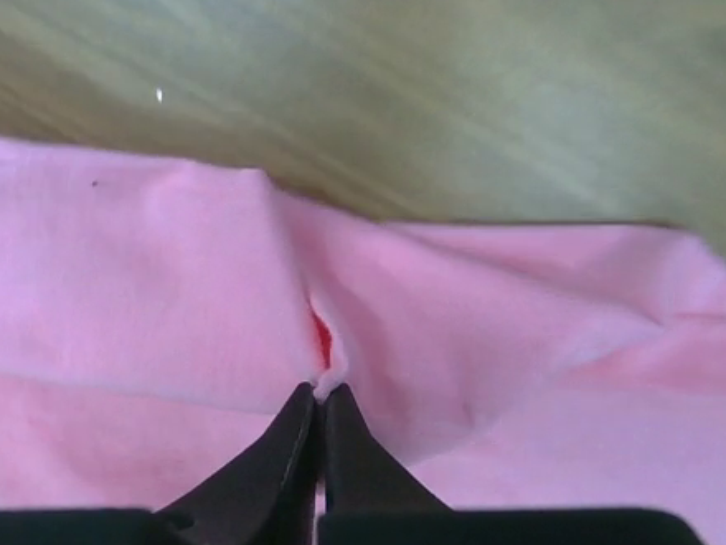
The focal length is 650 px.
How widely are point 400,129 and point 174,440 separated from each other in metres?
0.12

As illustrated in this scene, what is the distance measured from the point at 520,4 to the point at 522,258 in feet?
0.21

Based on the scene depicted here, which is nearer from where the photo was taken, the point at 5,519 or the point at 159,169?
the point at 5,519

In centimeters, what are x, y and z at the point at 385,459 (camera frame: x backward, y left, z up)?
(-9.7, -0.3, -2.8)

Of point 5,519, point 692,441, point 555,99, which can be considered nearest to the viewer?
point 5,519

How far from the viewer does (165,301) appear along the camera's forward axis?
0.18 meters

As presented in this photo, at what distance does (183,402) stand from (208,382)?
0.02 metres

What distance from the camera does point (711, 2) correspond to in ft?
0.54

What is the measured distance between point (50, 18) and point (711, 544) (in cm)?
24.7

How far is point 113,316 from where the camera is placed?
18.2 cm

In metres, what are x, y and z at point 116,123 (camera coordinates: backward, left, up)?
(-0.179, 0.067, 0.041)

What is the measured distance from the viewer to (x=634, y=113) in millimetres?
172

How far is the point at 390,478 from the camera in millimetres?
90

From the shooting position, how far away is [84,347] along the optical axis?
184mm

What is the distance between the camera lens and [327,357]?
177 millimetres

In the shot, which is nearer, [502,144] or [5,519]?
[5,519]

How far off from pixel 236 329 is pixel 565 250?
0.304 ft

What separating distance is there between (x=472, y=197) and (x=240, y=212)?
0.06 m

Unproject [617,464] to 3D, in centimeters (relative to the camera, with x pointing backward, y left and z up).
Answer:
(-19.6, -7.7, -5.8)

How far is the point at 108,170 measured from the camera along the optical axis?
17.8cm

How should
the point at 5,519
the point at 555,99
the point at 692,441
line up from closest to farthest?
the point at 5,519 < the point at 555,99 < the point at 692,441

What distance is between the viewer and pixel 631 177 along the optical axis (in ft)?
0.58
